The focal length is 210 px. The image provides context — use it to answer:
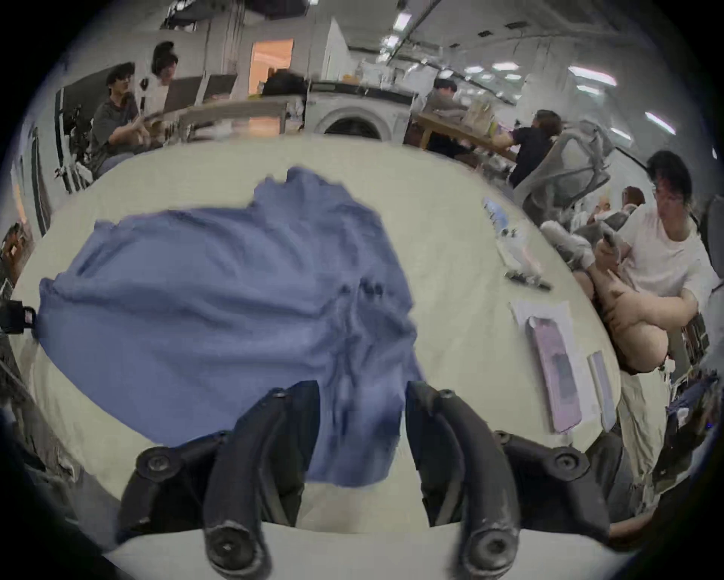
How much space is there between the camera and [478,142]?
40.21 inches

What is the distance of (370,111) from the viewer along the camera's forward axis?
92.6 cm

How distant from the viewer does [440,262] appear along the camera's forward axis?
0.35 metres

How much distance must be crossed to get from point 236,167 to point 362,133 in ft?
2.84

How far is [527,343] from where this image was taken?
0.896 ft

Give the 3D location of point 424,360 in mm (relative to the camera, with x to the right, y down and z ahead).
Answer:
(70, 78, 226)

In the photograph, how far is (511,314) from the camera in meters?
0.31

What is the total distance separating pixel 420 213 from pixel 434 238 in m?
0.10

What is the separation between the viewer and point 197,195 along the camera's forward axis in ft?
1.17

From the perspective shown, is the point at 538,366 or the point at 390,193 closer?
the point at 538,366

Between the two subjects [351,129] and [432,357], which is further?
[351,129]

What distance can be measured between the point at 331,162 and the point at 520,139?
3.600 feet

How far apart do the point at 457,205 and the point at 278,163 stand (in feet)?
1.78

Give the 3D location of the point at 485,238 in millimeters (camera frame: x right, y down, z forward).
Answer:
(304, -128, 465)

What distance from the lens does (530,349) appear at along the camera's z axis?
0.874 feet

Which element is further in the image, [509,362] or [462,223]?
[462,223]

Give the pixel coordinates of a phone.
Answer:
[554,372]

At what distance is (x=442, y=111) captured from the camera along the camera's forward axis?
1104 millimetres
